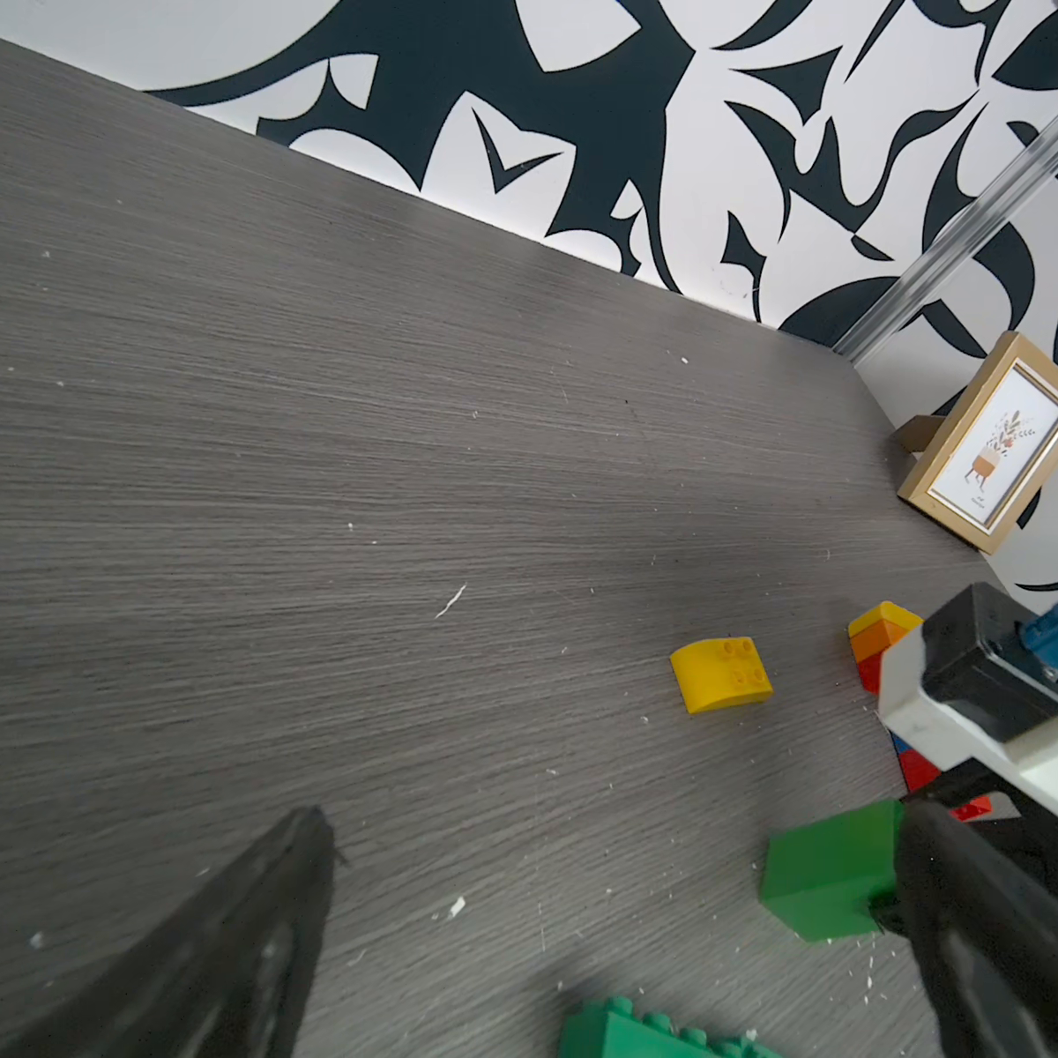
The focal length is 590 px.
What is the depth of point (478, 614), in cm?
28.7
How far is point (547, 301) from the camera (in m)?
0.499
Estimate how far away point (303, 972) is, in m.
0.090
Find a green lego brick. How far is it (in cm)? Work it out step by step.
Pixel: (827, 861)
Endpoints: (822, 939), (835, 817)
Size in pixels = √((835 - 822)² + (939 - 817)²) = 123 px
Actual size ≈ 5.3 cm
Depth = focal length · actual size / size in pixels = 590 · 5.3 / 123 = 25.4 cm
